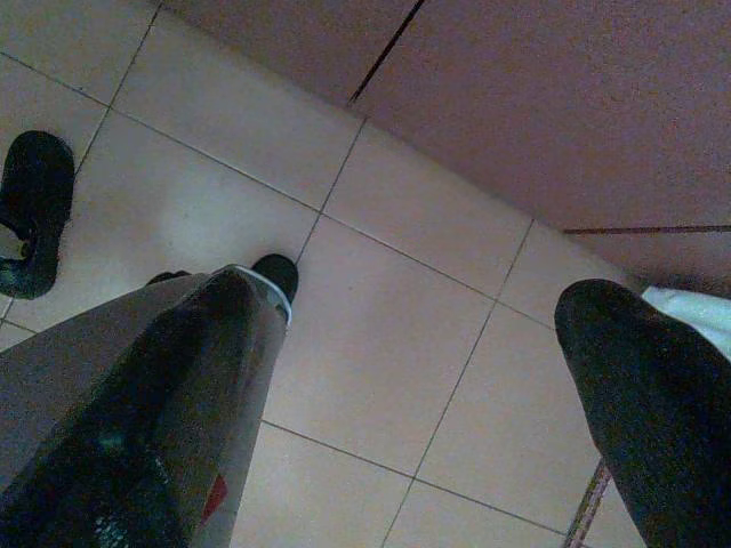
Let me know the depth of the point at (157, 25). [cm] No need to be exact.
~54 cm
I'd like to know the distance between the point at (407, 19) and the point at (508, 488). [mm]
~689 mm
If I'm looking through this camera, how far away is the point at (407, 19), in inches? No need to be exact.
~14 in
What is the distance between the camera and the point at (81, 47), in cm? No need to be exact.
~53 cm
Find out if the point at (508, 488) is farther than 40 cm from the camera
yes
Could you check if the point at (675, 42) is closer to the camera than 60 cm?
yes
